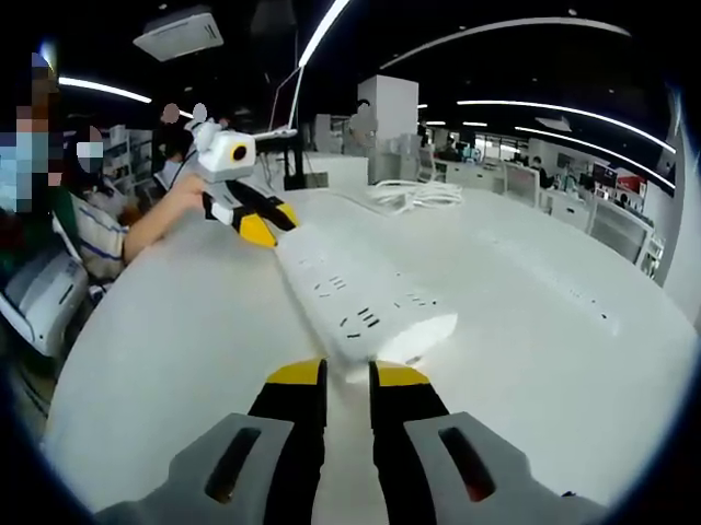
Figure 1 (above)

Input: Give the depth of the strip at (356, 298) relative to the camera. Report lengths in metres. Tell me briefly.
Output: 0.169 m, roughly.
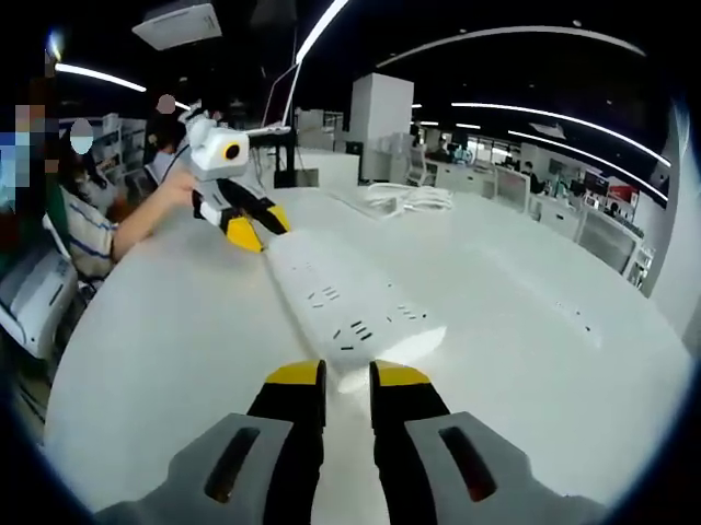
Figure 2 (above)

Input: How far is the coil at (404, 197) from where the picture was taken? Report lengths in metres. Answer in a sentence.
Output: The depth is 0.479 m.
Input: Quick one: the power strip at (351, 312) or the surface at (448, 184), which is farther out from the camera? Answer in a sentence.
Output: The surface at (448, 184) is farther.
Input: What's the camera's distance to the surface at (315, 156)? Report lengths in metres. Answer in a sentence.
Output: It's roughly 1.992 m from the lens.
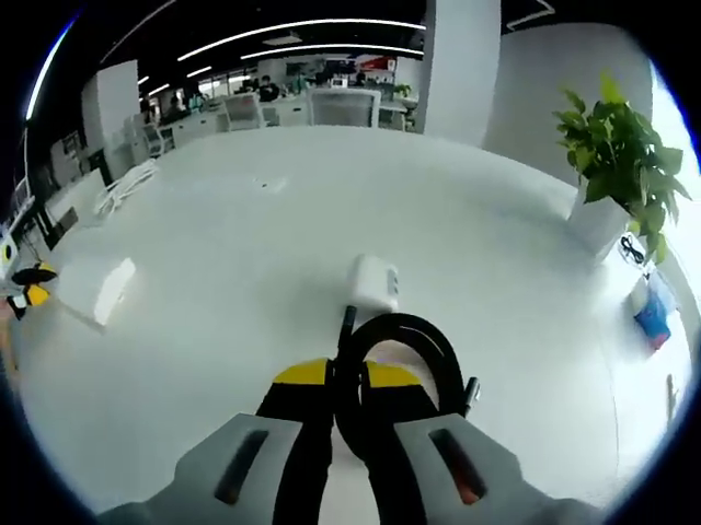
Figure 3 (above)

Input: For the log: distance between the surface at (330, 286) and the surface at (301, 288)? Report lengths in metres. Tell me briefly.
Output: About 0.027 m.
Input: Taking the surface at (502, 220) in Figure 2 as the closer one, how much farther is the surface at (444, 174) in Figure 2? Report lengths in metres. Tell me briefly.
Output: Just about 2.208 m.
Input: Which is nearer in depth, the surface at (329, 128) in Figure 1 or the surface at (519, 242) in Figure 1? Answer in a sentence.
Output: The nearer one is the surface at (519, 242) in Figure 1.
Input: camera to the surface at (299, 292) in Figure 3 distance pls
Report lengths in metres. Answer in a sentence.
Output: The surface at (299, 292) in Figure 3 sits about 0.213 m away.
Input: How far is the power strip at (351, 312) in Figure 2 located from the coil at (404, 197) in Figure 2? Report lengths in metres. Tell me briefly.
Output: Approximately 0.376 m.
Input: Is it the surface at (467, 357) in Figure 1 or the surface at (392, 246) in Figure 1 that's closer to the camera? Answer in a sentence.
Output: It's the surface at (467, 357) in Figure 1.
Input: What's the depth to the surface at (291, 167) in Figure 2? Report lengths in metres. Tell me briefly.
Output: Depth: 0.902 m.
